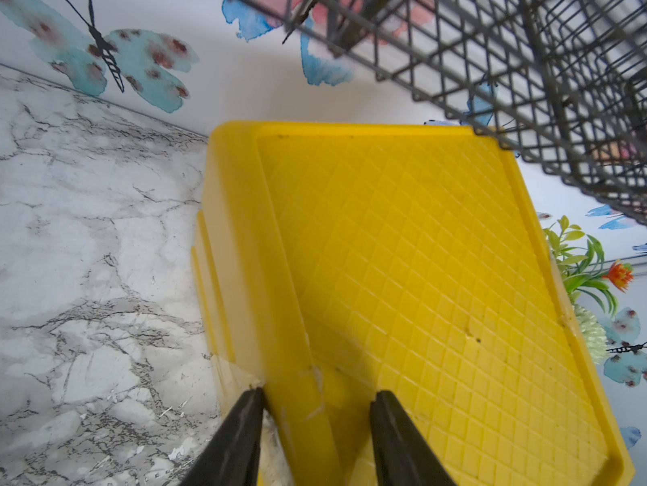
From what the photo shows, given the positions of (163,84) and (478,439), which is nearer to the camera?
(478,439)

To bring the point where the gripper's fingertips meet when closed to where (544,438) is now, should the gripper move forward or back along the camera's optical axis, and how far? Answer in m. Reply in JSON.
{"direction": "forward", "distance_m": 0.033}

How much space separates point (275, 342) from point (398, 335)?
4.8cm

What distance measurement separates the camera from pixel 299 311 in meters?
0.081

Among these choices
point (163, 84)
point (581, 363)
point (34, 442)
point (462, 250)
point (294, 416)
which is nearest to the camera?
point (294, 416)

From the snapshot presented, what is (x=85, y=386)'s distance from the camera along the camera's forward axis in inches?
8.55

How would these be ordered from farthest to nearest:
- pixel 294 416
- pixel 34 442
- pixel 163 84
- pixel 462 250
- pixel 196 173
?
pixel 196 173 > pixel 163 84 > pixel 34 442 > pixel 462 250 > pixel 294 416

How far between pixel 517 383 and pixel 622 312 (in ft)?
2.316

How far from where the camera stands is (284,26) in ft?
0.694

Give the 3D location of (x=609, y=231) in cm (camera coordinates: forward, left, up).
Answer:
(48.7, -49.0, 1.8)

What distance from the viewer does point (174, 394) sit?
0.800ft

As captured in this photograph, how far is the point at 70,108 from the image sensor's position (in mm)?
262

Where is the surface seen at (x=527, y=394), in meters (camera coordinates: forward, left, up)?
(0.130, -0.095, -0.066)

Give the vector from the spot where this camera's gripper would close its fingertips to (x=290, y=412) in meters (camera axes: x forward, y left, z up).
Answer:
(-0.021, 0.006, 0.008)

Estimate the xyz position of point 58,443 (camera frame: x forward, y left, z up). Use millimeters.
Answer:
(202, 208, -147)

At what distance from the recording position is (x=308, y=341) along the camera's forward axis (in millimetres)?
84

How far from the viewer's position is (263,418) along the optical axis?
0.087m

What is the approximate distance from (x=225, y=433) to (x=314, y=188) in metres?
0.076

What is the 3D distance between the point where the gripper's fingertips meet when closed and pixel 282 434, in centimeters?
2.2

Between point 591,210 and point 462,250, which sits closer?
point 462,250

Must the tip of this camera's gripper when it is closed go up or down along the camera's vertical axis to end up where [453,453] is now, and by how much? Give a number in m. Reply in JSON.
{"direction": "down", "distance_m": 0.021}

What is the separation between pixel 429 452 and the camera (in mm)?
66

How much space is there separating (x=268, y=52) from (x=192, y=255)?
181mm

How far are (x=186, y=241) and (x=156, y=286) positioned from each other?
0.163ft

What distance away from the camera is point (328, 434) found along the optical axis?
7.5 centimetres

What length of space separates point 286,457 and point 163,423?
231 mm

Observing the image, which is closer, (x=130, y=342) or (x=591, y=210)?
(x=130, y=342)
